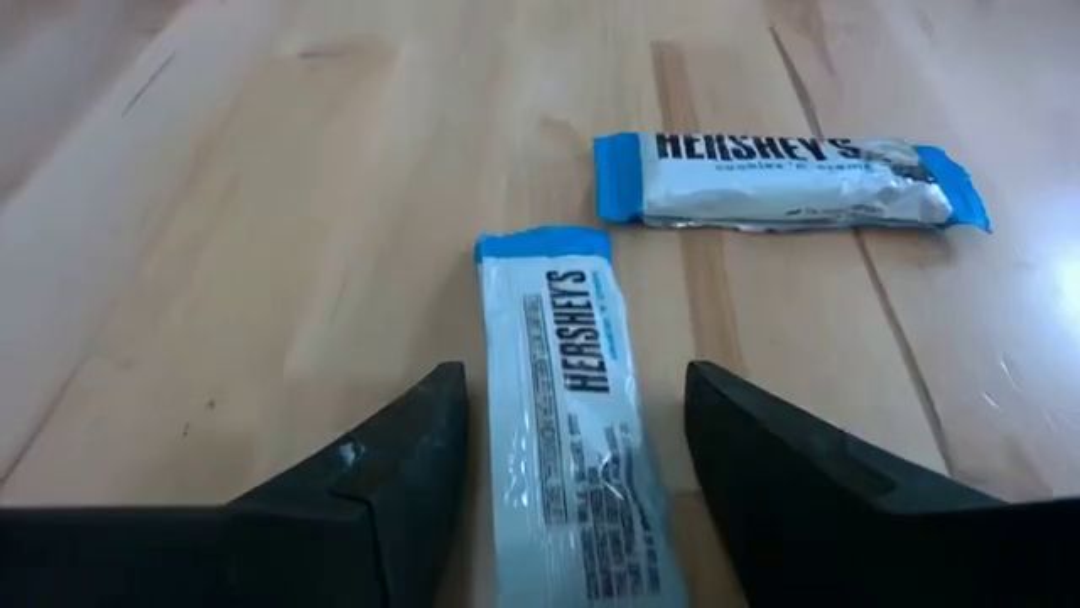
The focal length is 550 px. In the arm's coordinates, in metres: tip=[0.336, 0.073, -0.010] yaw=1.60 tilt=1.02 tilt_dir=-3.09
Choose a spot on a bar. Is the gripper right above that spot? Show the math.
Bar: at (571, 421)
Spot straight below the gripper: (589, 394)
Offset right in the picture ≈ -0.004 m
Offset up in the picture ≈ -0.009 m
Picture right, in the arm's axes = (cos(yaw), sin(yaw)) = (cos(1.60), sin(1.60)) = (-0.029, 1.000)
Picture up, in the arm's axes = (-sin(yaw), cos(yaw)) = (-1.000, -0.029)
Move = offset right × picture right + offset up × picture up = -0.004 × (-0.029, 1.000) + (-0.009) × (-1.000, -0.029) = (0.009, -0.004) m
Target = tip + move = (0.336, 0.073) + (0.009, -0.004) = (0.345, 0.069) m
Length of the move = √(0.009² + (-0.004)²) = 0.010 m
Lined up (within 0.02 m)? 0.010 < 0.02, so yes
